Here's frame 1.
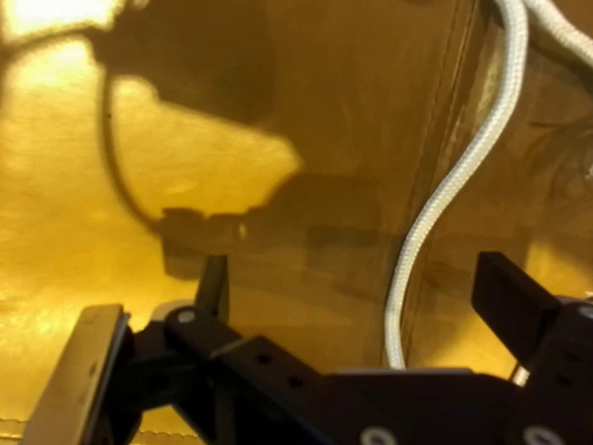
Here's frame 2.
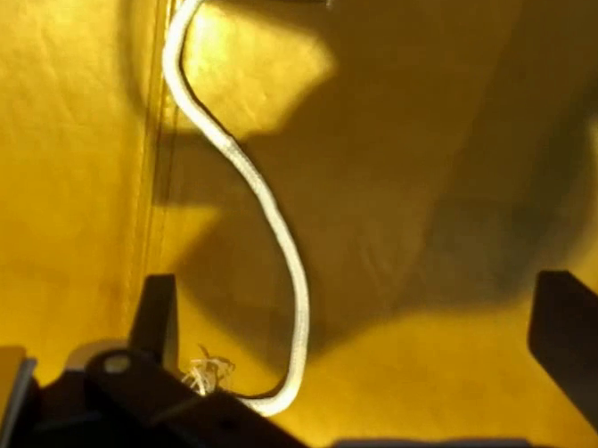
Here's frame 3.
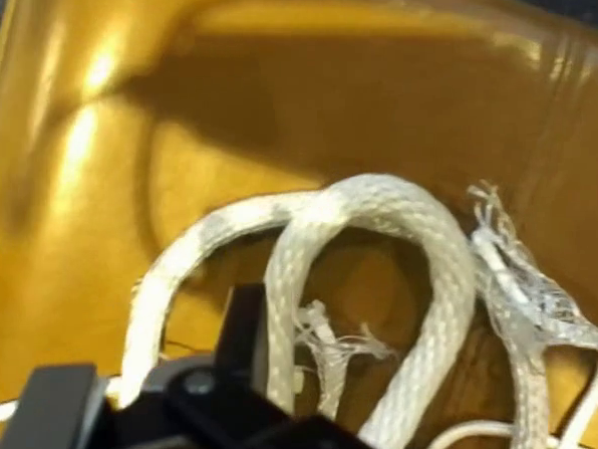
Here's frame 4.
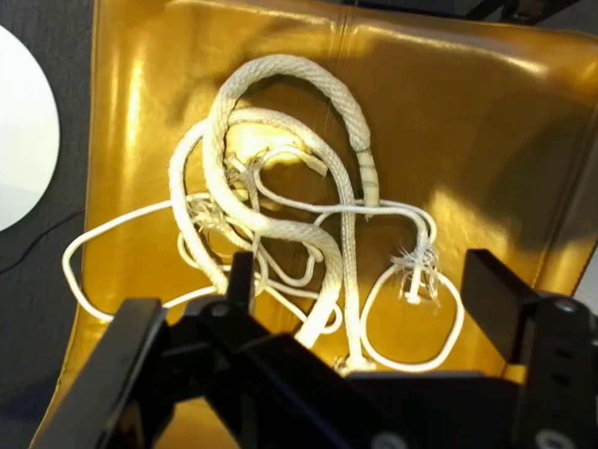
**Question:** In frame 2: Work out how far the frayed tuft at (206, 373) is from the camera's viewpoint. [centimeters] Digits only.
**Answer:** 28.9

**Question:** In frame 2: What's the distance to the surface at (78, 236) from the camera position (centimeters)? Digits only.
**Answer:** 27.1

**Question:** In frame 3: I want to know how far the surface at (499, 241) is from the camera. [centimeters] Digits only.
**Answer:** 30.2

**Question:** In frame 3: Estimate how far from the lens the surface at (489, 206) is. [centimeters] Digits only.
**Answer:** 30.5

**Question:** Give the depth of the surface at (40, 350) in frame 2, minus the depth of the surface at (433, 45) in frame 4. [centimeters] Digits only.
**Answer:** -12.1

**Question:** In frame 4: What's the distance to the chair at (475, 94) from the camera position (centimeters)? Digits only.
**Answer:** 41.1

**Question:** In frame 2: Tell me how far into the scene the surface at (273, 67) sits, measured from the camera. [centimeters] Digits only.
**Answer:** 25.0

